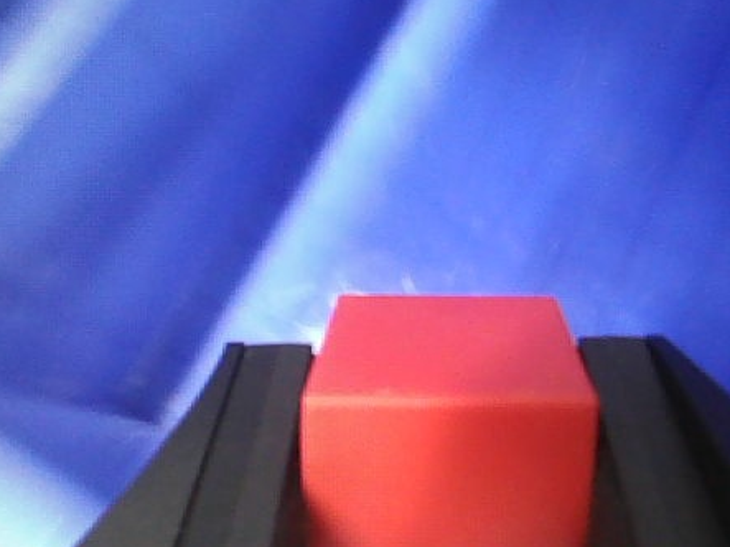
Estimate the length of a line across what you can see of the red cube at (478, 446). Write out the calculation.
Real size ≈ 3.4 cm
Edges: (302, 446), (595, 446)
Size in pixels = 595 - 302 = 293 px
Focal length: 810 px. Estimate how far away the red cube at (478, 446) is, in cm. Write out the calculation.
Distance = focal length * real size / size in pixels = 810 * 3.4 / 293 = 9.4 cm
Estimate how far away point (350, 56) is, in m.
0.412
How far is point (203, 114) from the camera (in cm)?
34.5
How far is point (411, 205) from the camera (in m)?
0.387
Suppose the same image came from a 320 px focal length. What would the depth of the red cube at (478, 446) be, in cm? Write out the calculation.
Distance = focal length * real size / size in pixels = 320 * 3.4 / 293 = 3.7 cm
